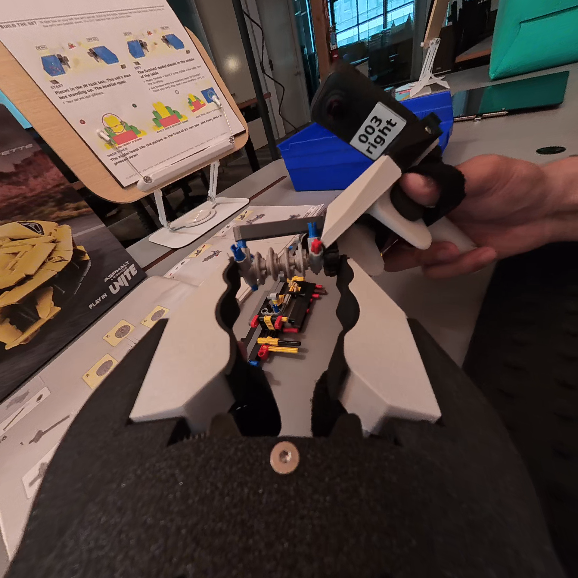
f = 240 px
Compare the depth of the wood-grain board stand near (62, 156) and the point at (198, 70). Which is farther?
point at (198, 70)
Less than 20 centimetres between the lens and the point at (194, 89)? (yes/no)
no
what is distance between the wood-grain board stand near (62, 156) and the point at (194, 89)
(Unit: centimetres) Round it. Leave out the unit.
27
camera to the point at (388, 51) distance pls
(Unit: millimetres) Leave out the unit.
4757
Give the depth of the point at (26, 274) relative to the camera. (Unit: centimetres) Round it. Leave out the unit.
30
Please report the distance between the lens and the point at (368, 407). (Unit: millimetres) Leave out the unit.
65
